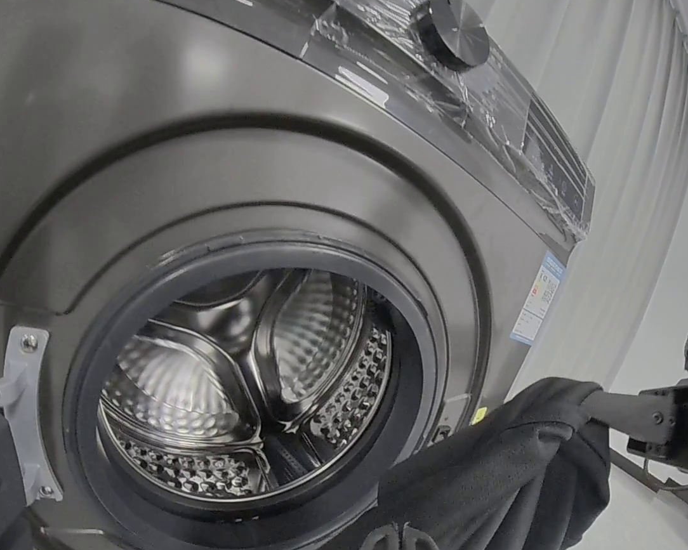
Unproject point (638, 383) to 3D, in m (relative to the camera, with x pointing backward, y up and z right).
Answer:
(-1.541, -0.599, 1.893)

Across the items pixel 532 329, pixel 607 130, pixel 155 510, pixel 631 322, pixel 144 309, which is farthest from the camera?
pixel 631 322

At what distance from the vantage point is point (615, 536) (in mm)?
817

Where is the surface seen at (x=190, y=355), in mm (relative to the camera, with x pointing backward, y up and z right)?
(-511, -121, -254)

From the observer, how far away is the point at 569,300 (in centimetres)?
119.3

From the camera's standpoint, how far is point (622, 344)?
1.60 meters

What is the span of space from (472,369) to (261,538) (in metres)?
0.32

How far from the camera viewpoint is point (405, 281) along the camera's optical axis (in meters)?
0.29

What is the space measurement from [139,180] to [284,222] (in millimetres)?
94

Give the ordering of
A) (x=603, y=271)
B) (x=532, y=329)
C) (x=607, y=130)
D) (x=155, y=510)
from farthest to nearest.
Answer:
(x=603, y=271) → (x=607, y=130) → (x=532, y=329) → (x=155, y=510)

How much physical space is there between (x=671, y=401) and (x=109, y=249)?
34.3 centimetres

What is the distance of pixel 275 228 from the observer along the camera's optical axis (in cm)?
22.9

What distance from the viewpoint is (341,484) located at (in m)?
0.35

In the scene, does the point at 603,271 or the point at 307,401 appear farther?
the point at 603,271

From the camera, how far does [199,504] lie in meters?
0.30

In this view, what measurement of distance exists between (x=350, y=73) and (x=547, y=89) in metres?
0.98

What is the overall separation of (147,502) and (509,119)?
0.49 m

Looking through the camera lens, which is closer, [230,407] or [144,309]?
[144,309]

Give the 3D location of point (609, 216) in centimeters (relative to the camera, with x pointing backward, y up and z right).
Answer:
(-116.0, 31.0, 109.8)

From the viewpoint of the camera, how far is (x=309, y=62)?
202 millimetres

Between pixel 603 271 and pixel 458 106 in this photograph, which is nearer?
pixel 458 106

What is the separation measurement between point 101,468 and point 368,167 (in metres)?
0.31

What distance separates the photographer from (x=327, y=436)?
0.55 meters
